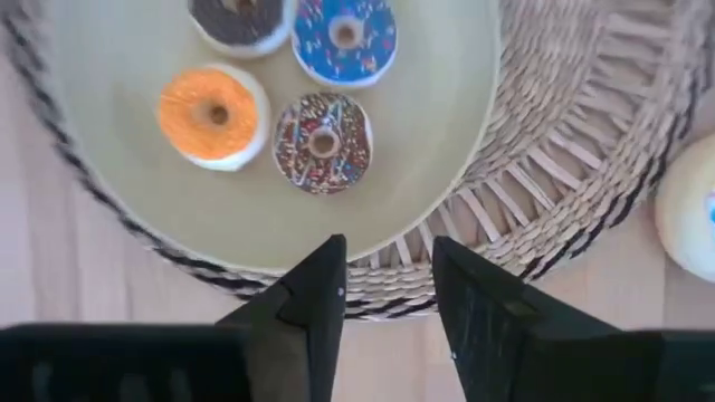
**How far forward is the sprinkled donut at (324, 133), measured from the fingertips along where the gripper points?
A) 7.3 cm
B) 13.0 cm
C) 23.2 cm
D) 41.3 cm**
A

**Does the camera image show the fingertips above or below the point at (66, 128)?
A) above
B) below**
B

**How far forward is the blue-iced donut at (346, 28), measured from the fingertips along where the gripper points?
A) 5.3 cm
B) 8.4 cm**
B

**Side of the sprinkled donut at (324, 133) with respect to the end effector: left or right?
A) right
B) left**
B

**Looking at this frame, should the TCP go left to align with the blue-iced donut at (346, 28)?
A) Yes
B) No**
A

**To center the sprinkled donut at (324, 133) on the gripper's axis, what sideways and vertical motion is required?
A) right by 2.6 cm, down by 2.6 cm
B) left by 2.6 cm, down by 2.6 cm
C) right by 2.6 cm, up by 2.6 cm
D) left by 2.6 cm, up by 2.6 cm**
D

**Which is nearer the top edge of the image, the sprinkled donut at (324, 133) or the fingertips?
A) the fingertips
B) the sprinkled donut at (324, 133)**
B

